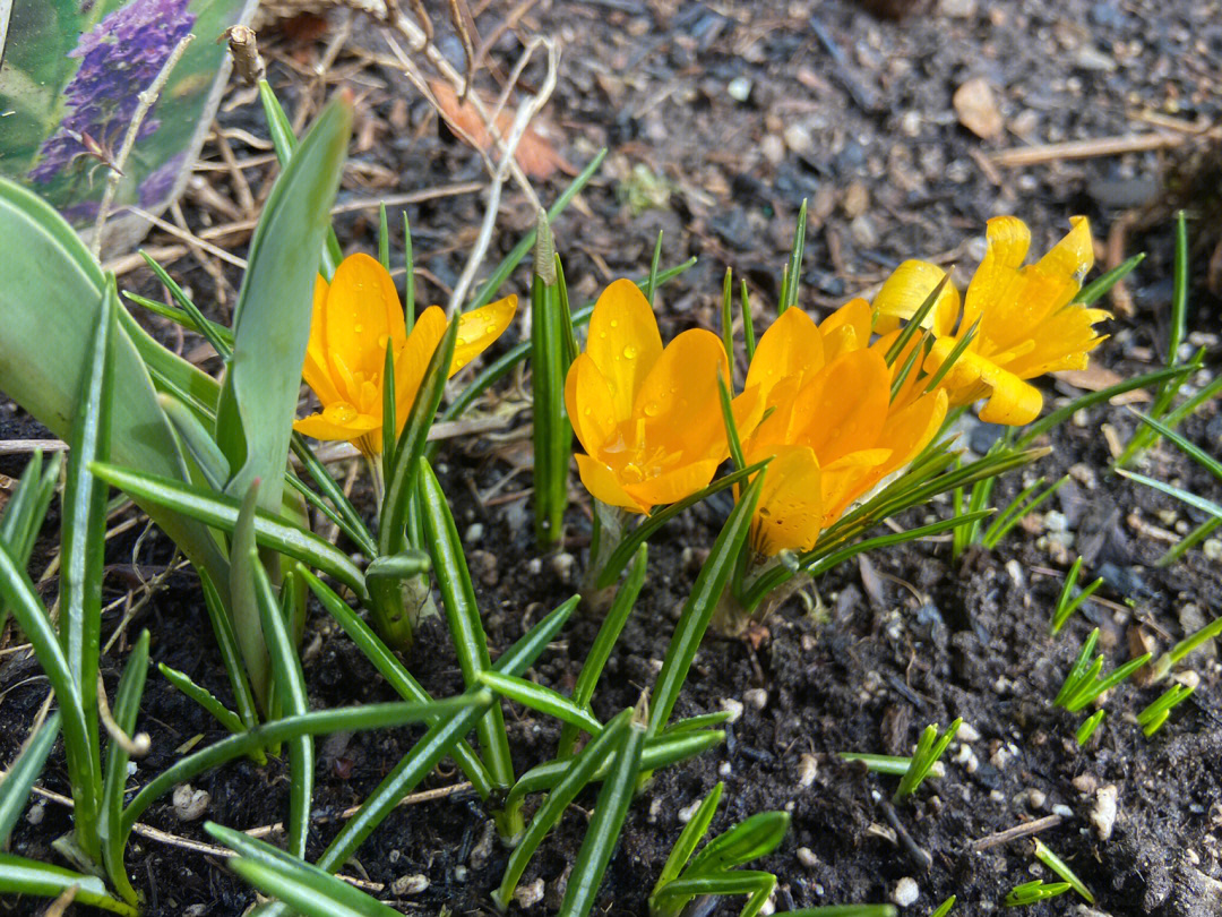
the dry stick located at (500, 174) distance from viewpoint: 0.337 meters
the orange-tinged petal located at (624, 342) z distance from camera: 0.247 meters
farther target (point (1044, 97), the brown twig located at (1016, 833)): Point (1044, 97)
closer: point (31, 30) or the green leaf located at (278, 308): The green leaf located at (278, 308)
range the dry stick located at (500, 174) to the green leaf located at (278, 308): 0.137 meters
point (1041, 557) z-depth: 0.329 meters
measured depth of point (76, 118): 0.302 meters
